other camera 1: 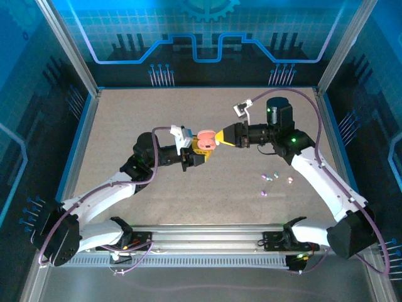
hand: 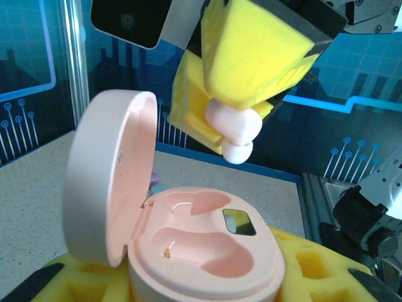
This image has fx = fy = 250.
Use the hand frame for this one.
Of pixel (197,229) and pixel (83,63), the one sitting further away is pixel (83,63).
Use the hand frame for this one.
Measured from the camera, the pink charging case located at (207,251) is 0.064 m away.
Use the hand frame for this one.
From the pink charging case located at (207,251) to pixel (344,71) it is 0.660 m.
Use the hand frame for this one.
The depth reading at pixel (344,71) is 0.584 m.
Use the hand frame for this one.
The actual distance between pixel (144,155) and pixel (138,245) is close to 0.037 m.
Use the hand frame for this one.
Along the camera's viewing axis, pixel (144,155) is 0.089 m out.
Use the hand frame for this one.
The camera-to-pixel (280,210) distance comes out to 0.558 m.
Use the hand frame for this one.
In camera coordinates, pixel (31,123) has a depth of 0.658 m.
